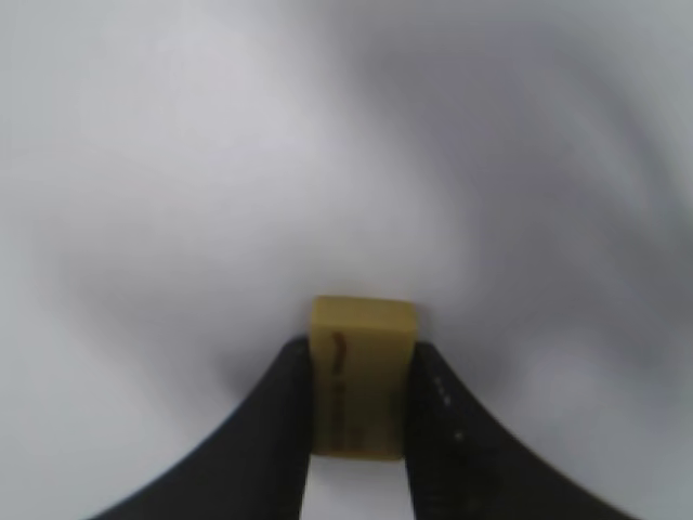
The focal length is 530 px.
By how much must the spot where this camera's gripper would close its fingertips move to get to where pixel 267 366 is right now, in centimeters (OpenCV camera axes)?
(-2.1, -0.6, 0.2)

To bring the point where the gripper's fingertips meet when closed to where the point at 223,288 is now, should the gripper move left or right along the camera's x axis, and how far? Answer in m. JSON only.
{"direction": "left", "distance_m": 0.029}

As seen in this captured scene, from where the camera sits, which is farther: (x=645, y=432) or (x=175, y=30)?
(x=645, y=432)

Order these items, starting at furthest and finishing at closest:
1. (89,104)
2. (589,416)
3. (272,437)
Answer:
(589,416) > (89,104) > (272,437)

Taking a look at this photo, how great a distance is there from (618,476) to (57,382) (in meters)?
0.135

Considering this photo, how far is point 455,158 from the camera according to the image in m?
0.104

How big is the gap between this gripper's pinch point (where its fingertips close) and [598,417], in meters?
0.056

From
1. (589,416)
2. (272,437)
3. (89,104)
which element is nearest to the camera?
(272,437)

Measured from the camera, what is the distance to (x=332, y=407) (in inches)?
4.28

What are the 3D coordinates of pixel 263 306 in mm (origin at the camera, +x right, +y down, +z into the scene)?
(-18, 15, 117)

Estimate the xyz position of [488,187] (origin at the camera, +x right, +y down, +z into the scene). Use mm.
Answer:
(28, -10, 106)

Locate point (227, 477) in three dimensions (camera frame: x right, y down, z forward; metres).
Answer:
(-0.015, 0.031, 0.070)

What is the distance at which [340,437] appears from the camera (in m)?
0.111

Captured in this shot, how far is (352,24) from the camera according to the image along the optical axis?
0.096m

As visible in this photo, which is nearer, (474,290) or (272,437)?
(272,437)

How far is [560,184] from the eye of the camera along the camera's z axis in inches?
4.15

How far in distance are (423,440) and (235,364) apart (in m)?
0.047

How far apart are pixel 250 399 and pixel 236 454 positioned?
0.055 feet

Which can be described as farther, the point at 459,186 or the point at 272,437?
the point at 459,186

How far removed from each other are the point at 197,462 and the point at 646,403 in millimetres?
102

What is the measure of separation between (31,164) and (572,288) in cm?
11.3

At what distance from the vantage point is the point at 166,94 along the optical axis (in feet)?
0.334

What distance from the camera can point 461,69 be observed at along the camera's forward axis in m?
0.099

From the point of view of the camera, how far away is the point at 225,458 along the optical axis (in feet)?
0.245

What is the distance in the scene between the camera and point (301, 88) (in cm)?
10.1

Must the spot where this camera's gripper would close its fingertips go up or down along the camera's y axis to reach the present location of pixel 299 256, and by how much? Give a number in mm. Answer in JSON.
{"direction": "up", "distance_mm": 32}

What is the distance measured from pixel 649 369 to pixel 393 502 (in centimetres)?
6.8
